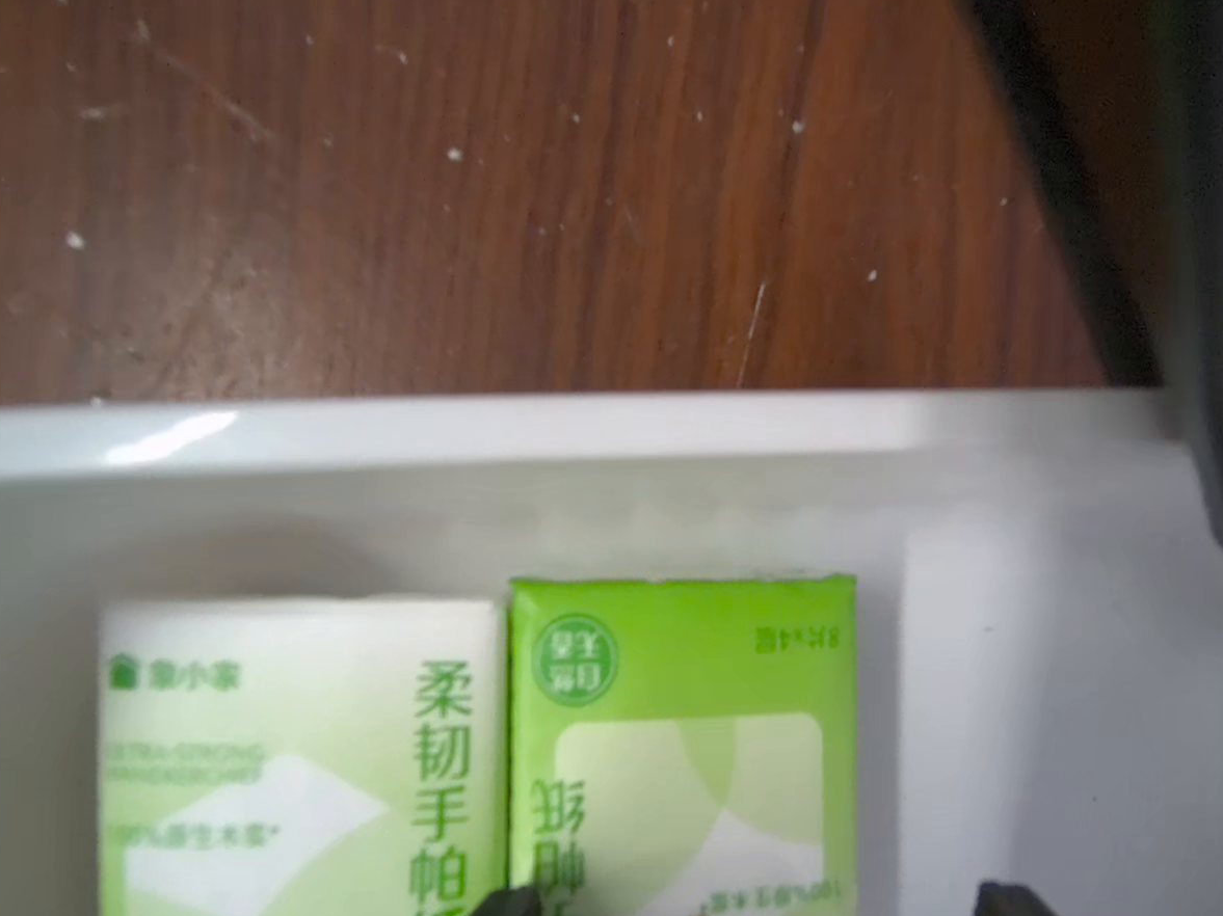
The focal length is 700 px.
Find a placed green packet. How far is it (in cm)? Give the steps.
Position in the image: (682, 688)
Edges: (509, 844), (855, 843)
Span in pixels = sqrt((855 - 509)**2 + (844 - 843)**2) = 346 px
Actual span ~ 4.8 cm
Distance from the camera = focal length * actual span / span in pixels = 700 * 4.8 / 346 = 9.7 cm
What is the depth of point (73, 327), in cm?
11.7
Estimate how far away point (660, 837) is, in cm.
9.5
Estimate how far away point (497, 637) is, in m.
0.091
